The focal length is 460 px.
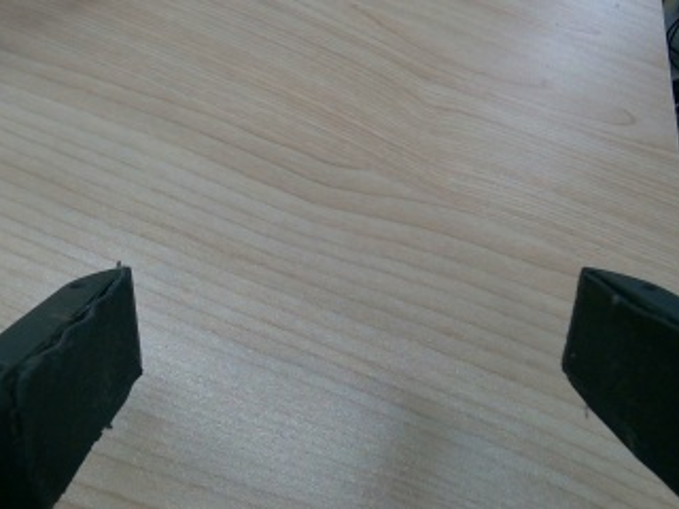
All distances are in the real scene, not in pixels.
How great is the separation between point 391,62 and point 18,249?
0.161 m

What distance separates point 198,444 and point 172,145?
97mm

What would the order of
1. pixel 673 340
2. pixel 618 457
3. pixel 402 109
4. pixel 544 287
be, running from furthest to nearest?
pixel 402 109
pixel 544 287
pixel 618 457
pixel 673 340

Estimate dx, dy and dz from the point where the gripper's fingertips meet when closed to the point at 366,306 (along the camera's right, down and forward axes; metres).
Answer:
(0.006, 0.009, 0.026)

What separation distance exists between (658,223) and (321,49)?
0.152 meters

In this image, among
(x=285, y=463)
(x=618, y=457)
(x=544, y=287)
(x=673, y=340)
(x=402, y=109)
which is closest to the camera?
(x=673, y=340)

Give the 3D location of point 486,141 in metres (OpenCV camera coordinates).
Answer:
(0.059, -0.046, 0.190)

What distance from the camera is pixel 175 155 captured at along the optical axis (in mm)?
151

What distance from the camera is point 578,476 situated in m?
0.127

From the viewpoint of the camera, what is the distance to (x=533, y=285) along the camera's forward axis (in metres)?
0.157

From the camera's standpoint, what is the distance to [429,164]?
17.5cm

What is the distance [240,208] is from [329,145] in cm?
4.4

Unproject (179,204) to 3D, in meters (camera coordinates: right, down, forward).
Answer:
(-0.050, -0.016, 0.142)

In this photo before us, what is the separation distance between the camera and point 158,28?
0.594ft

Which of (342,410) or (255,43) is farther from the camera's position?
(255,43)

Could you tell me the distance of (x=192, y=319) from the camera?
0.124m

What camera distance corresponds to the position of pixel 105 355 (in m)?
0.074

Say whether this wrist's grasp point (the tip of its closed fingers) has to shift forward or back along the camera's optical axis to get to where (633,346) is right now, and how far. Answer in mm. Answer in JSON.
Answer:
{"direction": "back", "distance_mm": 36}

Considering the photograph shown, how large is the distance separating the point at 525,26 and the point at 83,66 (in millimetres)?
211

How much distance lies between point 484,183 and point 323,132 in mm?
63

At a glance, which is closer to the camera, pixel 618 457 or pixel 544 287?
pixel 618 457

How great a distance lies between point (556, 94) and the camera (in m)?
0.217

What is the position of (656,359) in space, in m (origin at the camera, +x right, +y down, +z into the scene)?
(0.048, 0.016, 0.073)

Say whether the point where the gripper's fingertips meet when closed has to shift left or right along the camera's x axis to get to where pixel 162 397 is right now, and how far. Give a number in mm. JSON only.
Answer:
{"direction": "left", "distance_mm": 46}

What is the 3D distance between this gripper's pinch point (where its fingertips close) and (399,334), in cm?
3.4

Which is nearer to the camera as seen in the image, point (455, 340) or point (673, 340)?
point (673, 340)

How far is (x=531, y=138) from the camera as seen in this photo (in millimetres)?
196
